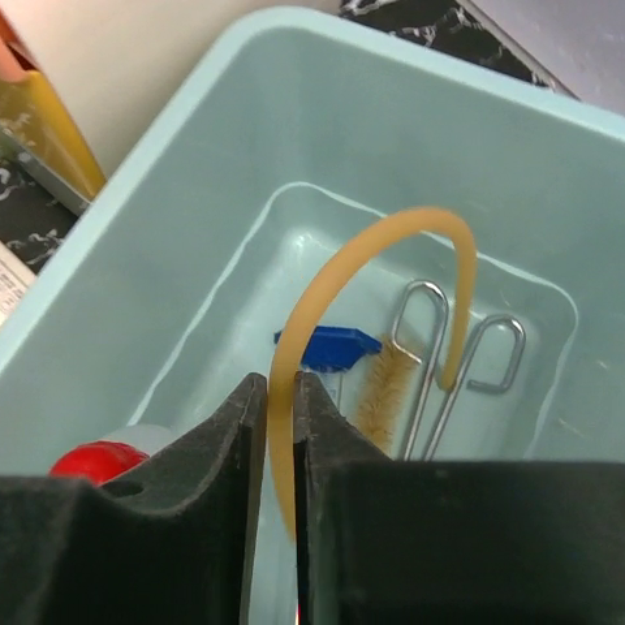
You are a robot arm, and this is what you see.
Is the TCP nearer the teal bin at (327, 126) or the amber tubing at (280, 396)? Answer: the amber tubing
